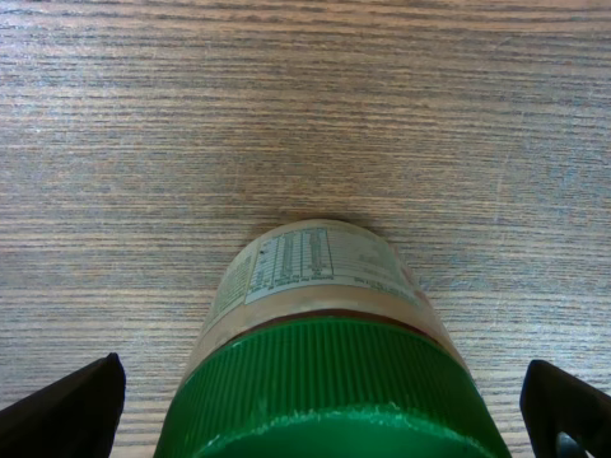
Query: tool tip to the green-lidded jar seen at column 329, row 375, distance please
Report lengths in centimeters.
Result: 3.2cm
